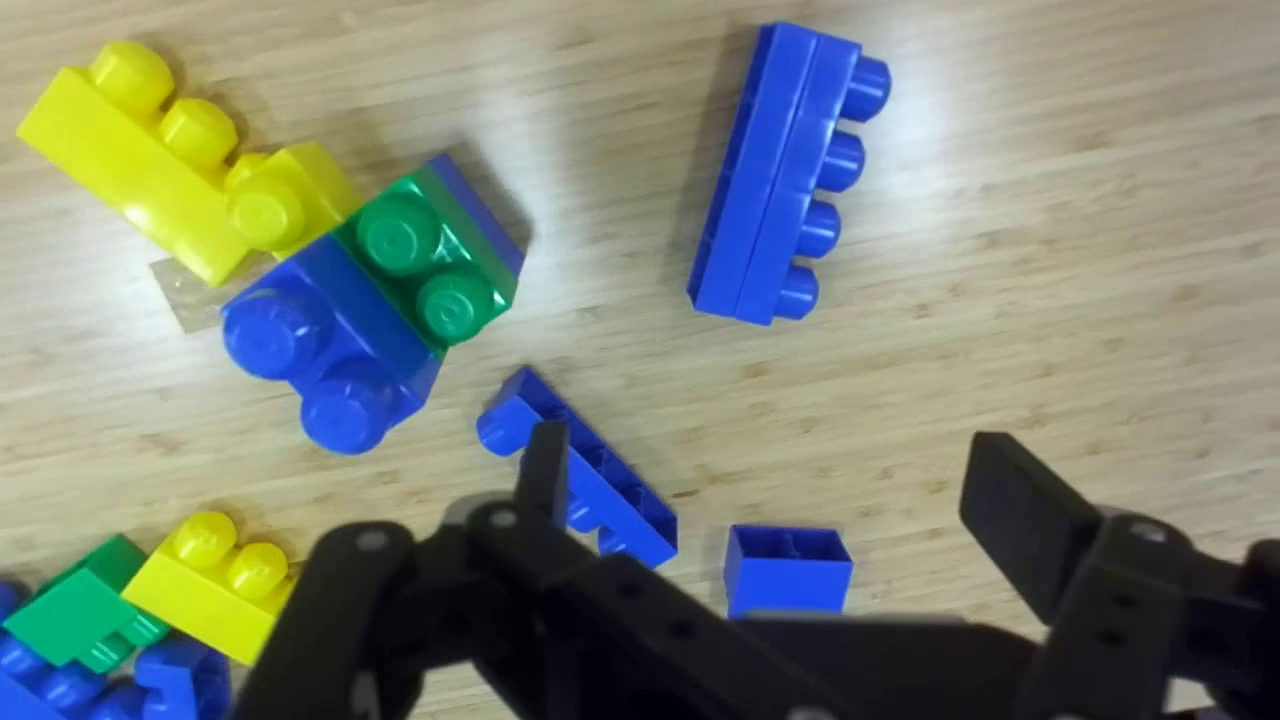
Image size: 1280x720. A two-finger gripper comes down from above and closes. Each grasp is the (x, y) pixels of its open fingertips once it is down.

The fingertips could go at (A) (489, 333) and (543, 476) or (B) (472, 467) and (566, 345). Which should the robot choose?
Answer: B

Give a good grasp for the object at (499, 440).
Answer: [[465, 402], [547, 406]]

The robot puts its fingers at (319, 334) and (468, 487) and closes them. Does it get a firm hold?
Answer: No

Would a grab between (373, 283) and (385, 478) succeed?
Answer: No

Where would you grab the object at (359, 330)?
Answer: [[280, 231], [415, 422]]

